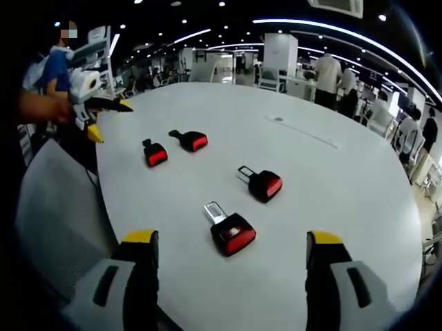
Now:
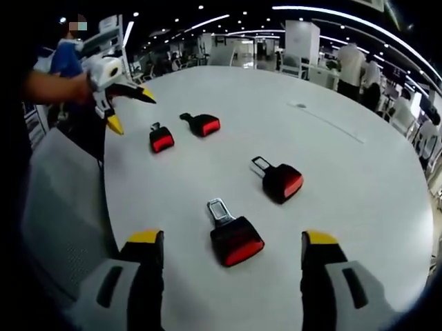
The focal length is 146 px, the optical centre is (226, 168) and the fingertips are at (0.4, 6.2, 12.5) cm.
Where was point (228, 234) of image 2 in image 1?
[226, 228]
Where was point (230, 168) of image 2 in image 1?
[219, 177]
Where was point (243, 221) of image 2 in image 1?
[237, 217]
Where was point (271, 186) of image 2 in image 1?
[256, 189]
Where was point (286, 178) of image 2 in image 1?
[268, 181]
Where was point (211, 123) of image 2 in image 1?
[200, 139]
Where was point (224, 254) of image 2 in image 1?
[223, 246]
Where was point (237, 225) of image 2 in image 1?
[232, 221]
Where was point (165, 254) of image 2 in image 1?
[160, 253]
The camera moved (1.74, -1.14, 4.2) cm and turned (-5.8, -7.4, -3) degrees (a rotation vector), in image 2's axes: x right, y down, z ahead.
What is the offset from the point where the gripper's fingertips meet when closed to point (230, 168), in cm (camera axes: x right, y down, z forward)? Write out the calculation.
Same point in image 1: (219, 177)
Lens distortion: small
Without the rotation = (219, 177) rotated by (5.8, 7.4, 3) degrees = (238, 162)
Parallax in x = 238 - 230 = 8 px, too small to triangulate
Estimated depth ≈ 24.9 cm
Right of the camera = (x - centre x) * depth / focal length = (230 - 226) * 24.9 / 146 = 0.7 cm
Down from the camera = (y - centre y) * depth / focal length = (168 - 168) * 24.9 / 146 = 0.0 cm
From the fingertips = (right, down, depth) - fingertips = (0.7, 0.0, 24.9) - (0.4, 6.2, 12.5) = (0.3, -6.2, 12.4) cm
Would closing now pinch that exact spot? no
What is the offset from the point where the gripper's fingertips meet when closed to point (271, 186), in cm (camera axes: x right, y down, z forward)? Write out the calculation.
Same point in image 1: (256, 189)
Lens distortion: small
Without the rotation = (256, 189) rotated by (5.8, 7.4, 3) degrees = (275, 177)
Parallax in y = 177 - 186 = -9 px, too small to triangulate
Estimated depth ≈ 19.5 cm
Right of the camera ≈ 6.3 cm
Down from the camera ≈ 2.5 cm
From the fingertips = (right, down, depth) - fingertips = (6.3, 2.5, 19.5) - (0.4, 6.2, 12.5) = (5.9, -3.7, 7.0) cm
Would closing now pinch that exact spot? no
